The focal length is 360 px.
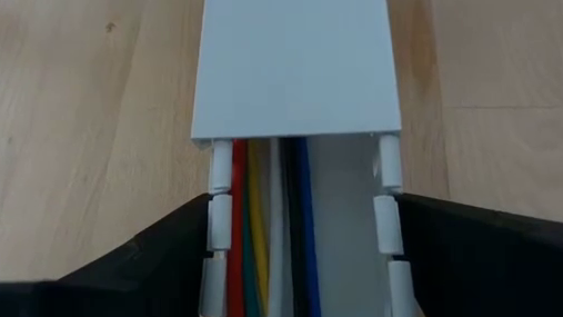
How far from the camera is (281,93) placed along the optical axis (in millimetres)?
92

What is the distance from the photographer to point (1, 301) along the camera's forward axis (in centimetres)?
3.4

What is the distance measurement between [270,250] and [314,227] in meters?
0.020

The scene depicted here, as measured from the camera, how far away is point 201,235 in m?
0.084

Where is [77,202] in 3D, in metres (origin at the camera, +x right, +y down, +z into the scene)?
(-0.080, 0.017, 0.139)

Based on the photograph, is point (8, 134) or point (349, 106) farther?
point (8, 134)

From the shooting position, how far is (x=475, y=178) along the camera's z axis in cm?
12.3

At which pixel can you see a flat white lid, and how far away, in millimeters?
(294, 42), 97 millimeters

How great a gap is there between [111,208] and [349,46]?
105mm

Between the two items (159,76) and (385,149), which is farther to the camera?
(159,76)

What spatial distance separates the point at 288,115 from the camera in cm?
9.0

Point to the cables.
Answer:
[277,234]

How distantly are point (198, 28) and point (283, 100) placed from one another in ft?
0.286

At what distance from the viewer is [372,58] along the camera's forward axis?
95mm

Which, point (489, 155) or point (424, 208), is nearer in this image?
point (424, 208)

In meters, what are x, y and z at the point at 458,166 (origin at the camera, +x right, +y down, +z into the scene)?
(0.061, 0.003, 0.125)

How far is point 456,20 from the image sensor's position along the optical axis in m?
0.142

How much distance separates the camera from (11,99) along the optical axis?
0.519ft

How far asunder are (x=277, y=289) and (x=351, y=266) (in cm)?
2.6
